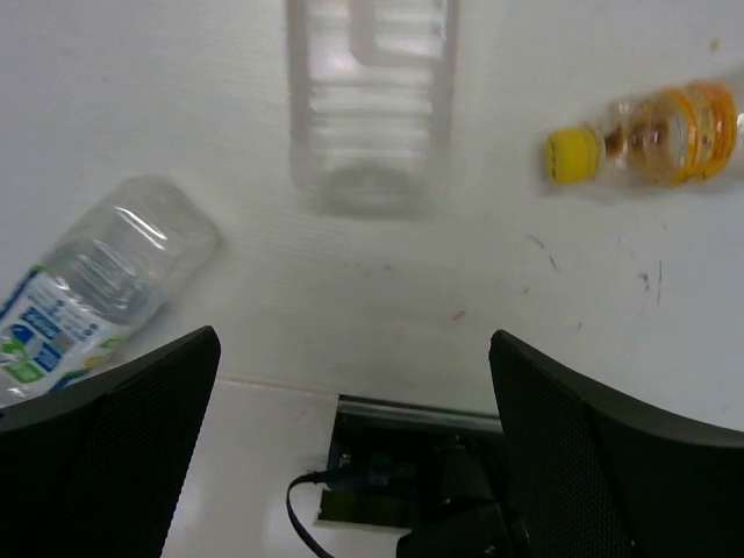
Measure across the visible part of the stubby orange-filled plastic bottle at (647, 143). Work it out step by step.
Real size ~ 5.4 cm
Edge pixels: (641, 96), (653, 184)
Apparent size = sqrt((653 - 641)**2 + (184 - 96)**2) = 89 px
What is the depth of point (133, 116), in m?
0.282
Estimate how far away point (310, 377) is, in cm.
34.8
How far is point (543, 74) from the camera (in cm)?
27.6
